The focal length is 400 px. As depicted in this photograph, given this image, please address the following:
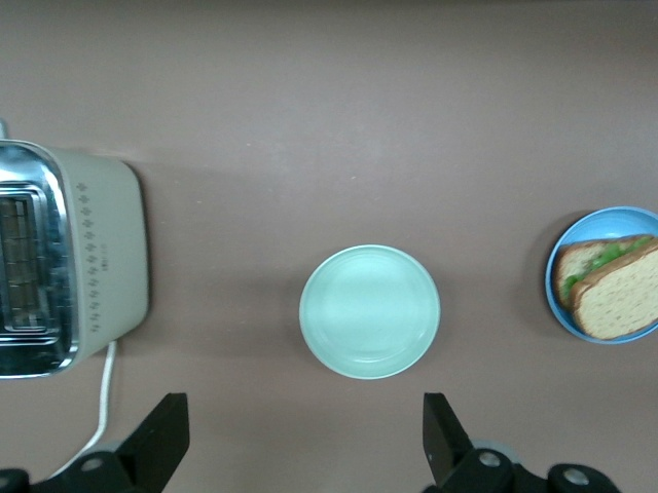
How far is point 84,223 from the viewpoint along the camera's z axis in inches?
16.93

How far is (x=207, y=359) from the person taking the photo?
0.61 metres

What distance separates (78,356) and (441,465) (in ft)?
1.45

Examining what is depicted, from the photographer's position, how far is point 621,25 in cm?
54.2

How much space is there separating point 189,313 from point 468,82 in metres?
0.52

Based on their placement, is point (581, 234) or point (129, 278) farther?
point (581, 234)

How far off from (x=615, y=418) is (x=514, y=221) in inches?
13.84

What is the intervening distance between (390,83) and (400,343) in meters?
0.38

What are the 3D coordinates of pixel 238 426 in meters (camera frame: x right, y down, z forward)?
(-0.148, 0.276, 0.621)

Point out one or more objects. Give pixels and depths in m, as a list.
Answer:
- pale green plate (369, 311): 0.592 m

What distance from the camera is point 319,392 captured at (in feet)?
2.01

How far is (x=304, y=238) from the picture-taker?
1.914ft

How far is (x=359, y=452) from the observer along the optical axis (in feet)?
2.05

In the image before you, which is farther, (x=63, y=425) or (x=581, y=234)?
(x=63, y=425)

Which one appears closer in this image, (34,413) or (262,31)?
(262,31)

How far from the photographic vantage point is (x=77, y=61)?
21.79 inches

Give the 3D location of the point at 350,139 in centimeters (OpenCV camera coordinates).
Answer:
(2.5, -15.8, 56.5)

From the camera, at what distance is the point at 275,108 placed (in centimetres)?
56.0
